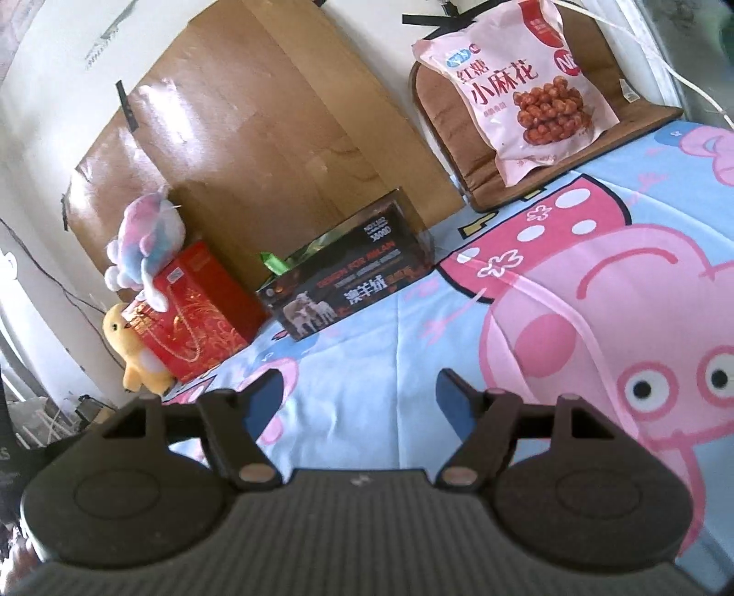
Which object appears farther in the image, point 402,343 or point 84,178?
point 84,178

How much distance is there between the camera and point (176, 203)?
0.57 m

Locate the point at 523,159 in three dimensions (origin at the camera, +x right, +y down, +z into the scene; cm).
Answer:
(22.2, -18.0, 39.5)

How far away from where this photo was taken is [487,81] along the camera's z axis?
0.34 m

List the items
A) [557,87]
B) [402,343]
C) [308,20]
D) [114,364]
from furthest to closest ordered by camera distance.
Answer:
[114,364] > [308,20] > [557,87] > [402,343]

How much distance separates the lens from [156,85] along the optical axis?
1.499ft

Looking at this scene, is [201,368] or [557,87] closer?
[557,87]

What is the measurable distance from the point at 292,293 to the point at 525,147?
13.78 inches

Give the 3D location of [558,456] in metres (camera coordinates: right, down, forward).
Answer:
(0.041, 0.033, 0.055)

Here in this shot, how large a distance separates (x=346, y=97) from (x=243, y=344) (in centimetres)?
43.2

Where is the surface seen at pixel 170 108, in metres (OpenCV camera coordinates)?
(-0.331, -0.330, 0.478)

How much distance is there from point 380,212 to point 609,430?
29.9 centimetres

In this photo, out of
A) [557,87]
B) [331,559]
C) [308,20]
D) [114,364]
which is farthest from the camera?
[114,364]

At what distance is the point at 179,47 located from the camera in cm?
42.0

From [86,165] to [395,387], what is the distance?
30.45 inches

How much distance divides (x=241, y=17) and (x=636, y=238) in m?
0.60

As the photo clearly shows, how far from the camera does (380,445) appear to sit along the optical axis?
0.650 feet

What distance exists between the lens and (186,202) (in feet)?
1.86

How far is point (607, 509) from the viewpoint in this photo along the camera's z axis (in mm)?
38

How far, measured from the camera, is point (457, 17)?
37.6 cm

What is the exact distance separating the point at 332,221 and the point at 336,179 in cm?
7.3

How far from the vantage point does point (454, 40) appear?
337 millimetres

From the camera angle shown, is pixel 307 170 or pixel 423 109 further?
pixel 307 170
